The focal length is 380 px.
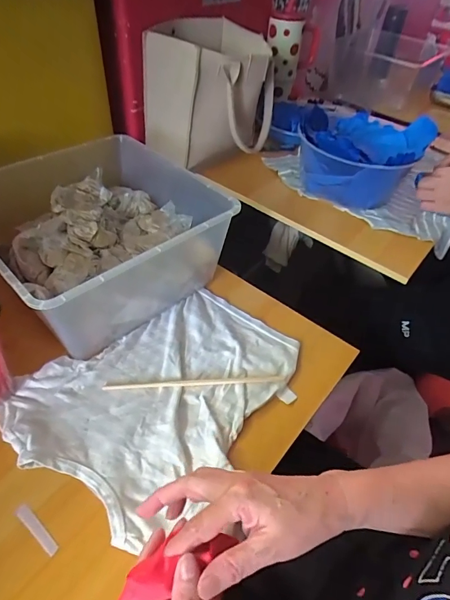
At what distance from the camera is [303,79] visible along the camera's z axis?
1.158 meters

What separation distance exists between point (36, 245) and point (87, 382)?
0.239 metres

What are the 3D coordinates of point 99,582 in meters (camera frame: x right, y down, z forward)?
(-0.120, 0.270, 0.363)

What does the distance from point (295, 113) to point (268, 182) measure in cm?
28.6

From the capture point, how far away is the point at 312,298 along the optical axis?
39.52 inches

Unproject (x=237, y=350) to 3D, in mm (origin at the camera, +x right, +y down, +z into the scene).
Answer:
(17, 69, 517)

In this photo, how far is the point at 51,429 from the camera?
0.432m

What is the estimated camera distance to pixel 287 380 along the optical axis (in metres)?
0.498

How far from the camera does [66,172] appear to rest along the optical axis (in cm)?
62.0

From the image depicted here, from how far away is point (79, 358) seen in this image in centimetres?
49.0

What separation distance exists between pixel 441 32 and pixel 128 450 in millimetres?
2308

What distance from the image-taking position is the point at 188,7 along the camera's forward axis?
80.0 cm

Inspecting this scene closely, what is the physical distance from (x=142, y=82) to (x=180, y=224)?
32.5cm

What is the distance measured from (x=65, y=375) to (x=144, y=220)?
0.903 feet

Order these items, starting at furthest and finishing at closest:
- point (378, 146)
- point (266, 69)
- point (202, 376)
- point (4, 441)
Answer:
point (378, 146) → point (266, 69) → point (202, 376) → point (4, 441)

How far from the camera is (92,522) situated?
1.281 ft

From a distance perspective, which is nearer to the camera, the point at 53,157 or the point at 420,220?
the point at 53,157

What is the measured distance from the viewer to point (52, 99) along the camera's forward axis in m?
0.717

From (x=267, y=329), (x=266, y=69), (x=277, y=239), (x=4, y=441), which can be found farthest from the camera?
(x=277, y=239)

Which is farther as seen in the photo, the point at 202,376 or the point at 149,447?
the point at 202,376

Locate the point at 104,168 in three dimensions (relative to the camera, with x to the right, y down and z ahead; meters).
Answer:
(-0.210, -0.229, 0.665)

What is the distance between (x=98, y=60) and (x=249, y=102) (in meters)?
0.283

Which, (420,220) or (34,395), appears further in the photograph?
(420,220)
